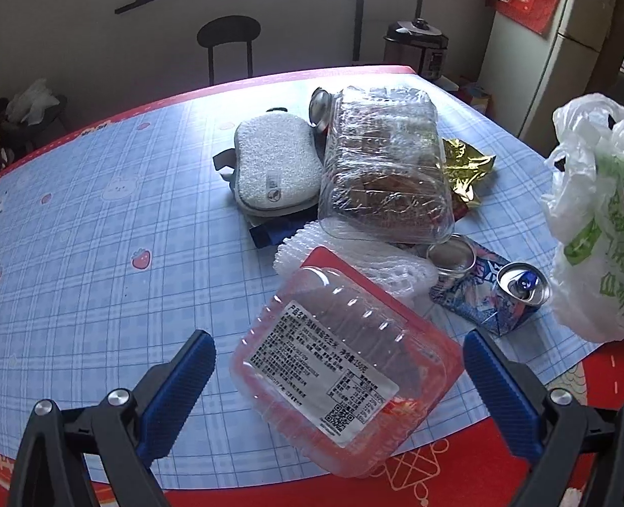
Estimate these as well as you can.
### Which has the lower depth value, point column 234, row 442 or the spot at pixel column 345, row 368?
Looks like the spot at pixel column 345, row 368.

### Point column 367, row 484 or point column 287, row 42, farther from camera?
I'd go with point column 287, row 42.

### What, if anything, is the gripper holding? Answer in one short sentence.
The gripper doesn't appear to be holding anything, as its jaws are open.

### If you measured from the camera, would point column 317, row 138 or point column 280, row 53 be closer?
Looks like point column 317, row 138.

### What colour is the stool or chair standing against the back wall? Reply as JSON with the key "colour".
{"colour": "black"}

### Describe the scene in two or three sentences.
A table with a blue checked covering holds a pile of packaging, including clear plastic containers, drink cans, bubble wrap, a grey case and a shiny gold wrapper. A white plastic bag sits at the right side. Behind the table are a dark chair, a light-coloured fridge and a plain wall.

